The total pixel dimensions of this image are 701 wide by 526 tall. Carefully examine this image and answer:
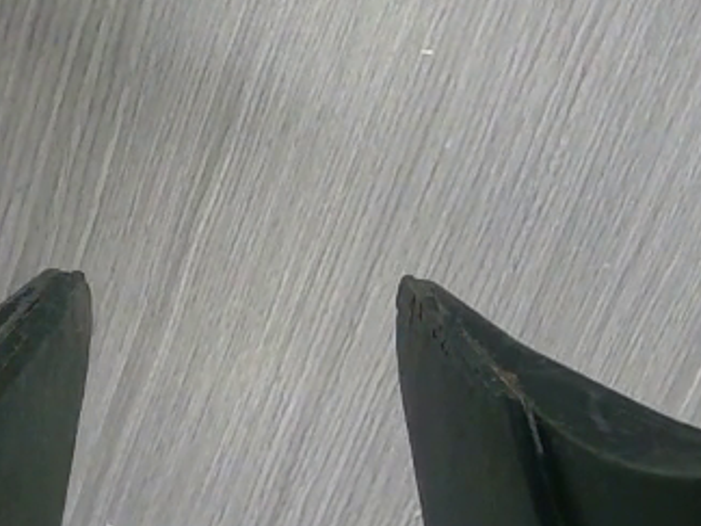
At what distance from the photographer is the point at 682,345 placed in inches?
13.11

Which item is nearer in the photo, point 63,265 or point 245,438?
point 63,265

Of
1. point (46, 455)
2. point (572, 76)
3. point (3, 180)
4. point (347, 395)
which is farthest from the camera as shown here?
point (347, 395)

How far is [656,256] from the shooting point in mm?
320

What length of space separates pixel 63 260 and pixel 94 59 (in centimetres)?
6.9

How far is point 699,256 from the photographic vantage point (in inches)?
12.73

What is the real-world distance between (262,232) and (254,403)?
0.208ft

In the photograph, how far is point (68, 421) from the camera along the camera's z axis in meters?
0.134

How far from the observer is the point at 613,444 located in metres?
0.080

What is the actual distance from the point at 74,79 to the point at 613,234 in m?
0.195

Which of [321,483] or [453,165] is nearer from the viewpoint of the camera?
[453,165]

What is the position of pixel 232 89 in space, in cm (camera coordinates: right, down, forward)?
(-3.9, -5.7, 27.3)

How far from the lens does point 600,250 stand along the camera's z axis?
1.034ft

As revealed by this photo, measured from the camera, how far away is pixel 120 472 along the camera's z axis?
0.307 metres

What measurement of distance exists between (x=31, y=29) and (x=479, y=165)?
156 millimetres

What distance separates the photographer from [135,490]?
1.018ft

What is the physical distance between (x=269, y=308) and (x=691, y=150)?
0.520 ft

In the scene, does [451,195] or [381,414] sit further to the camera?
[381,414]

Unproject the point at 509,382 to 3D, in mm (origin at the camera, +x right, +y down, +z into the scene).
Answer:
(17, 13, 97)

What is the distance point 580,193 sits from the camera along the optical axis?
0.307 metres

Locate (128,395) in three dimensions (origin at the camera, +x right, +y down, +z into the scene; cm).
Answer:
(-7.9, 4.6, 29.9)

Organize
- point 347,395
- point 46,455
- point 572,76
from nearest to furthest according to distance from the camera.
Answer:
point 46,455 < point 572,76 < point 347,395

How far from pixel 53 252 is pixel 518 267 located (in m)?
0.162
